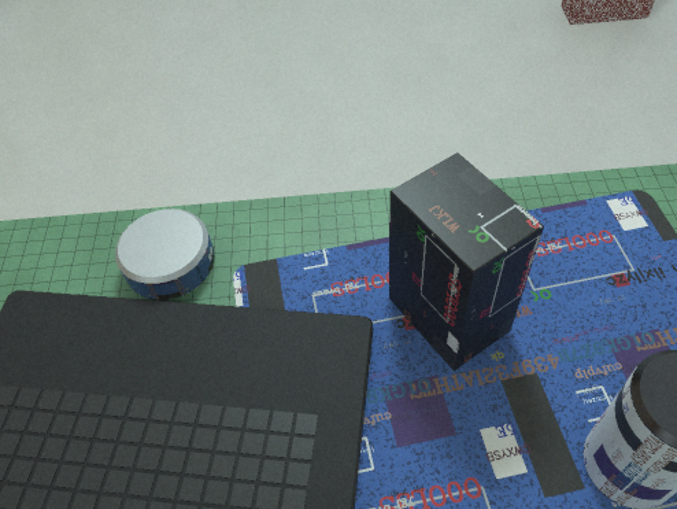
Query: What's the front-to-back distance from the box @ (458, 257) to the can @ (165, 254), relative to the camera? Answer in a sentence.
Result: Relative to the camera, the can @ (165, 254) is deeper than the box @ (458, 257) by 155mm.
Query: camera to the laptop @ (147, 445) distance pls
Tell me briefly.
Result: The laptop @ (147, 445) has a depth from the camera of 487mm.
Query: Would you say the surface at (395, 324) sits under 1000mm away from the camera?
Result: Yes
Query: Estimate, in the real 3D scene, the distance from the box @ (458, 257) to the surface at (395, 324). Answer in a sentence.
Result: distance from the box @ (458, 257) to the surface at (395, 324) is roughly 153mm
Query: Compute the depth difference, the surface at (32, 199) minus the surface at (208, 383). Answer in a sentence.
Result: Seen from the camera, the surface at (32, 199) lies further off than the surface at (208, 383) by about 1163mm.
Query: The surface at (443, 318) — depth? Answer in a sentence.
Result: The range from the camera to the surface at (443, 318) is 483mm.
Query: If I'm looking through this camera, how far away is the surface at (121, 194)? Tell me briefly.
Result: The camera is separated from the surface at (121, 194) by 1669mm.
